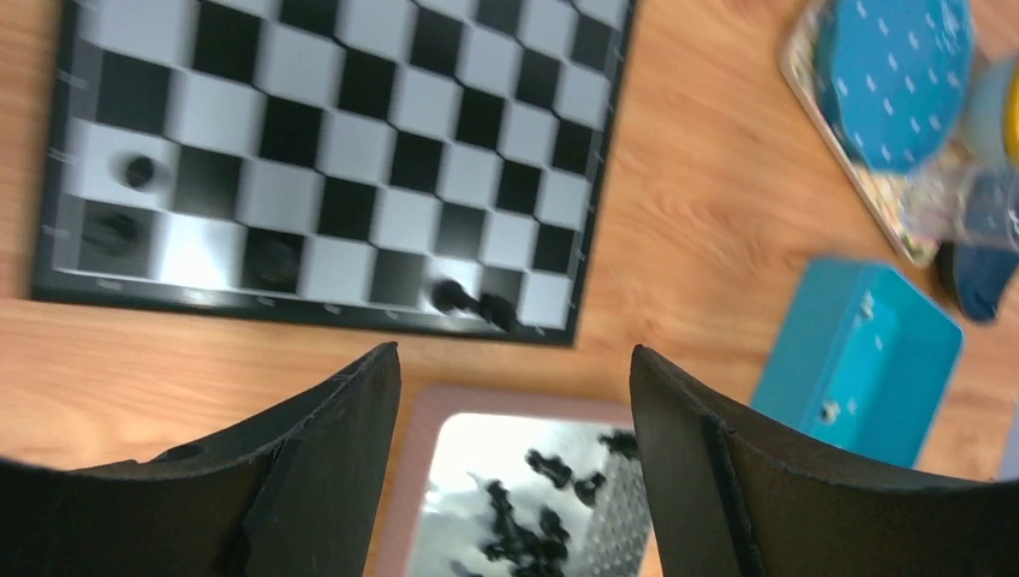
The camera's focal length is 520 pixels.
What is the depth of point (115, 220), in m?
0.224
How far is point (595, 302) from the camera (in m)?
0.368
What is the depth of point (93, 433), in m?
0.246
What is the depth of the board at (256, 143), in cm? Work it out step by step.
True size ≈ 27.5 cm
Edge pixels: (51, 126), (603, 173)
Size in pixels = √((603 - 51)² + (173 - 126)²) = 554 px
Depth = focal length · true size / size in pixels = 520 · 27.5 / 554 = 25.8 cm
